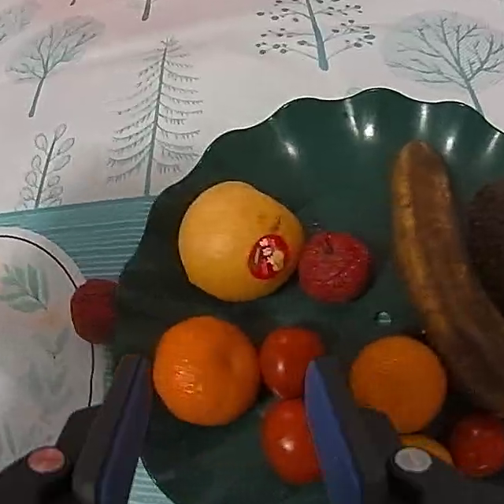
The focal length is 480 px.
Thinking about their actual sizes, which is smaller, the bumpy red fruit seen at (332, 260) or the small yellow fruit seen at (240, 242)?
the bumpy red fruit
The small yellow fruit seen at (240, 242) doesn't move. Which way, right or left, does the dark green scalloped plate seen at (324, 157) need to travel in the image to reach it?
left
To get the dark green scalloped plate seen at (324, 157) to the small yellow fruit seen at (240, 242), which way does it have to go in the frame: down or up?
down
In the photo, compared with the bumpy red fruit seen at (332, 260), is the dark green scalloped plate seen at (324, 157) down or up?
up
The small yellow fruit seen at (240, 242) is where the bumpy red fruit seen at (332, 260) has to end up. Which way does it move, left or right?
left
